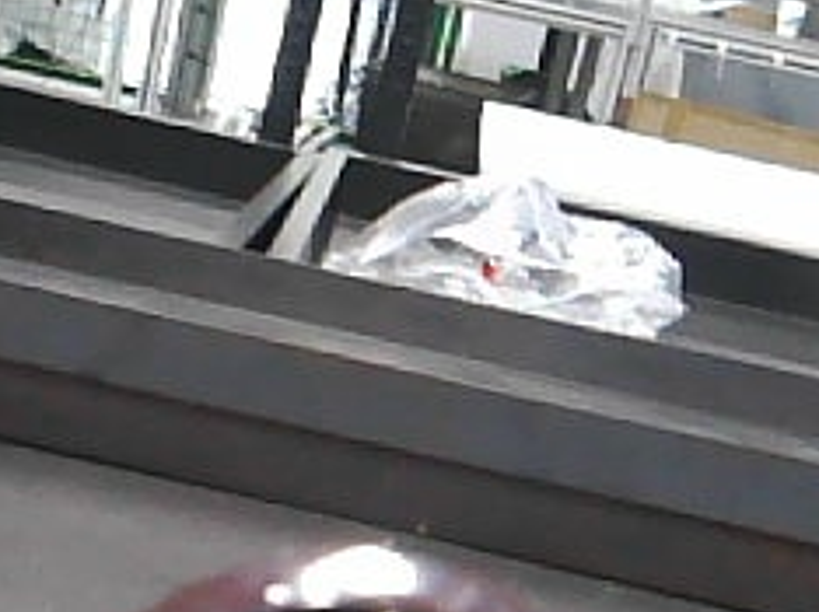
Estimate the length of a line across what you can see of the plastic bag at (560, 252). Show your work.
Real size ≈ 26.6 cm
Opposite edges: (387, 215), (682, 279)
Size in pixels = √((682 − 387)² + (279 − 215)²) = 302 px
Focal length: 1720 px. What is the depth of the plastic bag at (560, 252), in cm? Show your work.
Distance = focal length × real size / size in pixels = 1720 × 26.6 / 302 = 151.5 cm
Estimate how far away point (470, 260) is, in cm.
147.3
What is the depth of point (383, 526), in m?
0.790
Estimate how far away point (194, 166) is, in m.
1.716
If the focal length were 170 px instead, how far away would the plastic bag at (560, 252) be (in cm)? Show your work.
Distance = focal length × real size / size in pixels = 170 × 26.6 / 302 = 15.0 cm
